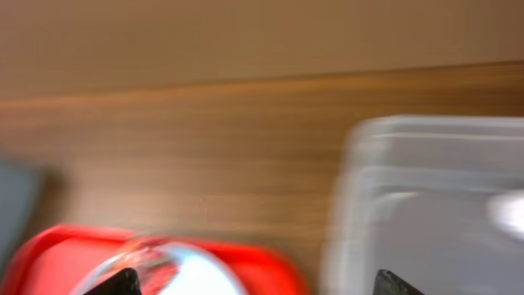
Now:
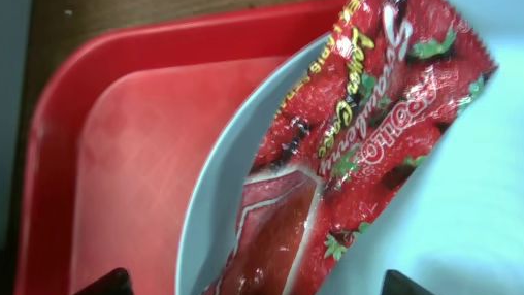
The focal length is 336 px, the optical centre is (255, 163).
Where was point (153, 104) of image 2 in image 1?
[68, 257]
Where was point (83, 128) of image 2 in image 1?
[34, 261]
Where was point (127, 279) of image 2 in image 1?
on the gripper
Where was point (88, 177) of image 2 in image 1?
[29, 286]
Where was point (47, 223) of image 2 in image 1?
out of view
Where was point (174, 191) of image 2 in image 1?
out of view
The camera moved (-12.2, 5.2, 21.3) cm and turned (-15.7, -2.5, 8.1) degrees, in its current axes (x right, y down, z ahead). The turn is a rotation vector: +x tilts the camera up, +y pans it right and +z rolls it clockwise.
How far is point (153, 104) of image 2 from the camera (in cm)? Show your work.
In image 1: (68, 257)
Lens distortion: small
Corrected for the turn = (68, 257) rotated by (15.7, 2.5, -8.1) degrees = (102, 184)
Parallax in y = 184 - 104 = 80 px
Pixels from centre = 184 - 163 = 21 px
Depth = (focal length × move down - pixels from centre × move ahead) / parallax = (336 × 5.2 - 21 × 21.3) / 80 = (1747.2 - 447.3) / 80 = 1299.9 / 80 = 16.2 cm
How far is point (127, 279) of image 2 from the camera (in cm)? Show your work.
In image 1: it moves with the camera, so can't triangulate
Estimated depth ≈ 9.2 cm
